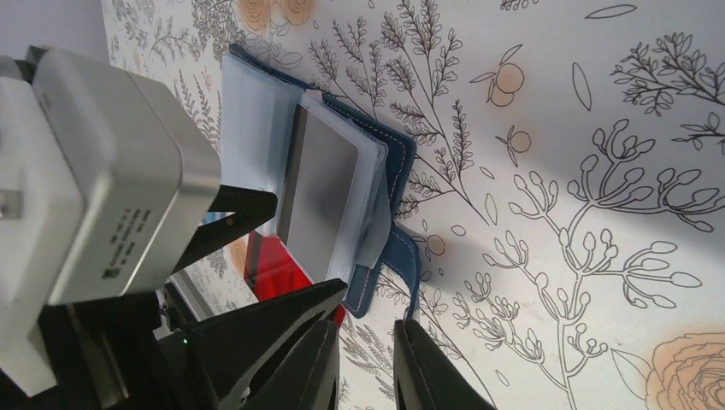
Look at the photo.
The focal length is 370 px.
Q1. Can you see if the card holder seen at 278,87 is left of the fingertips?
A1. Yes.

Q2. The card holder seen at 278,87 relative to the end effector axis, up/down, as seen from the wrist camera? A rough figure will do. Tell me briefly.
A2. Estimate: 5 centimetres up.

